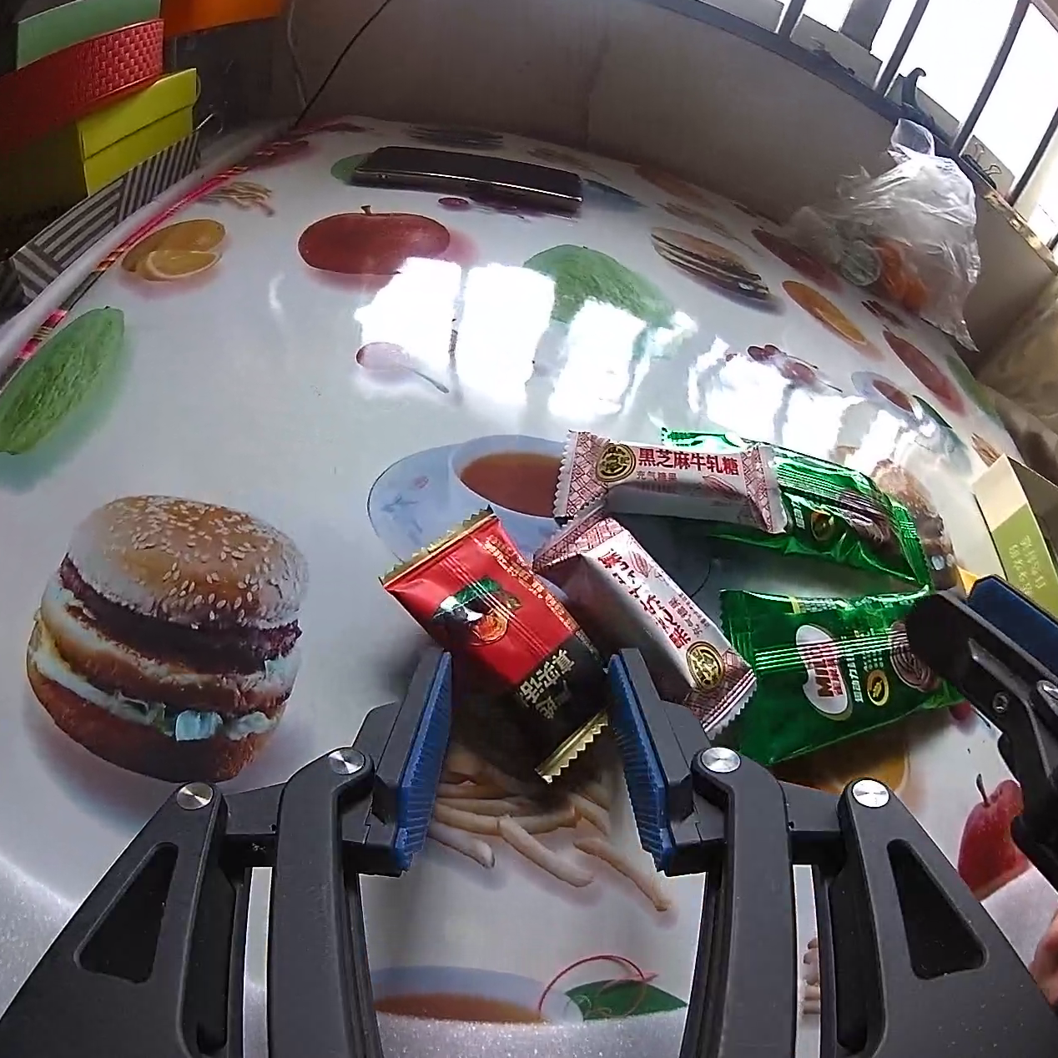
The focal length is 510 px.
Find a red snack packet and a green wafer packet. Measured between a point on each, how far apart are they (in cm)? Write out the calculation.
Red snack packet: pixel (476, 597), depth ~ 12.3 cm
Green wafer packet: pixel (838, 672), depth ~ 13.8 cm
Difference across the image ~ 11.5 cm
Depth difference = 13.8 - 12.3 = 1.5 cm
Total distance = sqrt(difference across the image**2 + depth difference**2) = sqrt(11.5**2 + 1.5**2) = 11.6 cm
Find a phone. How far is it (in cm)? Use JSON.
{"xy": [393, 167], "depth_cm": 28.4}
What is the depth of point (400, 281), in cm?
21.4
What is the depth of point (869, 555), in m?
0.172
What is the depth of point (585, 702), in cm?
11.8
